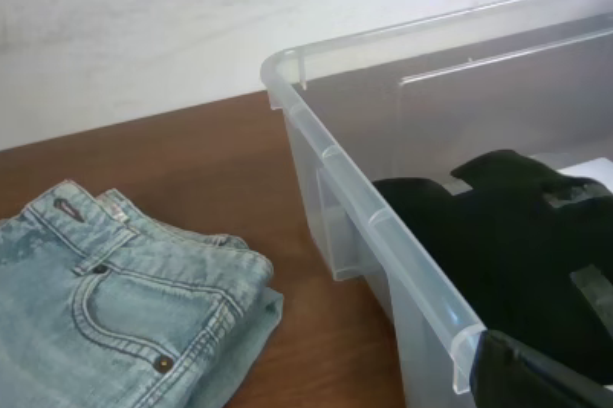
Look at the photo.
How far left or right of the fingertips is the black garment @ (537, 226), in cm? 15.7 centimeters to the right
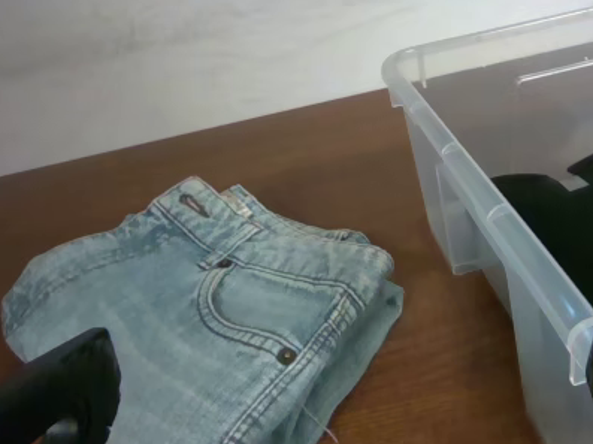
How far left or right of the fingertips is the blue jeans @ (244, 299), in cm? 7.0 centimeters to the left
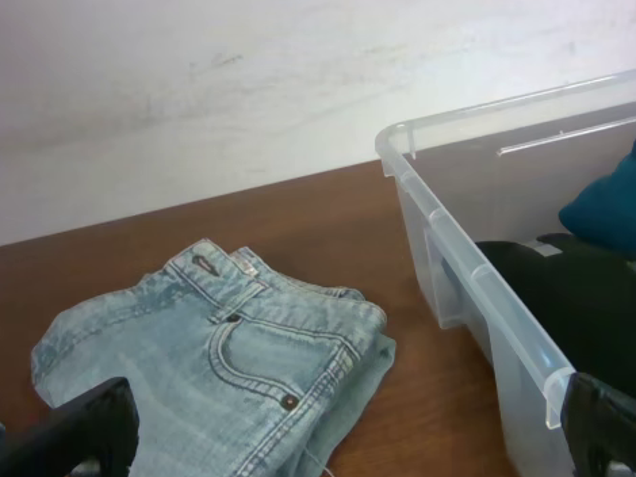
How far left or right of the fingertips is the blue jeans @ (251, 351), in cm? 7.0 centimeters to the left
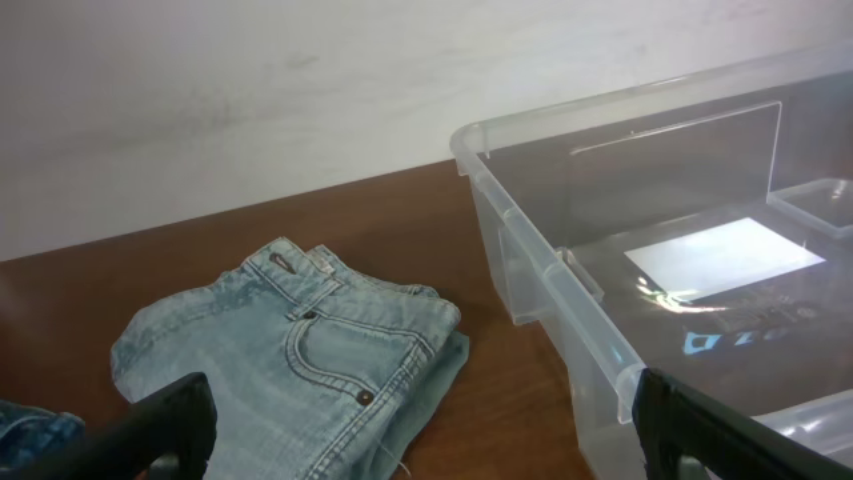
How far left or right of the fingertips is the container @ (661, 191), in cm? 21.1 centimeters to the right
